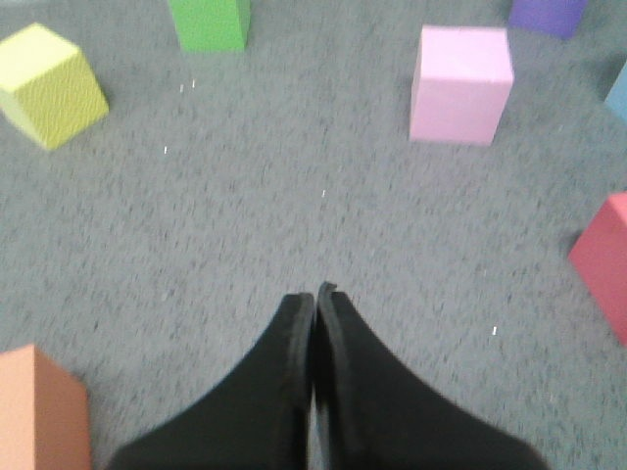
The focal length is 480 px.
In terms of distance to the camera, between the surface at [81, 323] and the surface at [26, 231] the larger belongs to the surface at [26, 231].
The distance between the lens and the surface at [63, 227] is 34.3 centimeters.
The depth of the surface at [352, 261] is 31.5 centimeters.
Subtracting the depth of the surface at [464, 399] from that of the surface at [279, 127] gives 13.6 centimeters.
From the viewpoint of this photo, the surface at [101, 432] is 25.7 centimeters away.
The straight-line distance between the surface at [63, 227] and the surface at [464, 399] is 28.6 centimeters.
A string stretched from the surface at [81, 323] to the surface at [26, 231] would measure 9.3 centimeters.
